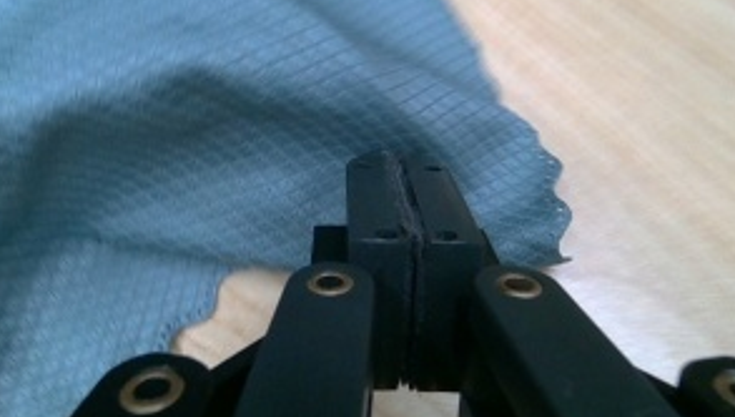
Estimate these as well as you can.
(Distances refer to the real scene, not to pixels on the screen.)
1. Straight-line distance, the spot at (640, 33) to the spot at (445, 6)?
5.3 centimeters
2. Which of these two is further from the camera: the spot at (41, 270), the spot at (658, 59)?
the spot at (658, 59)
3. Give me the depth of the spot at (96, 157).
9.8 centimeters
4. what is distance of the spot at (445, 6) to the camera
14.0 centimeters
